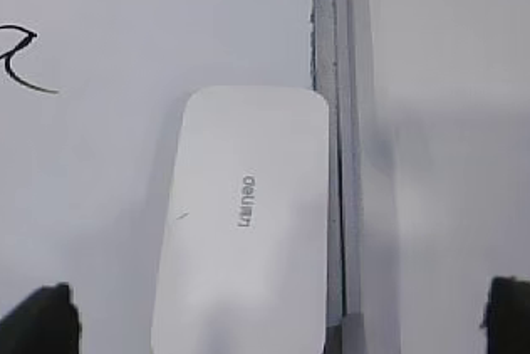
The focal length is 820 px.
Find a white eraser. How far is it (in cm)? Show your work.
Location: (244, 252)
Edges: (165, 234), (326, 240)
Span in pixels = √((326 − 165)² + (240 − 234)²) = 161 px
Physical span ≈ 5.9 cm
Depth = focal length × physical span ÷ span in pixels = 820 × 5.9 ÷ 161 = 30.0 cm
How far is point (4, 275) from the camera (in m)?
0.332
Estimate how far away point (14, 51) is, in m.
0.403
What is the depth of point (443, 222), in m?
0.350
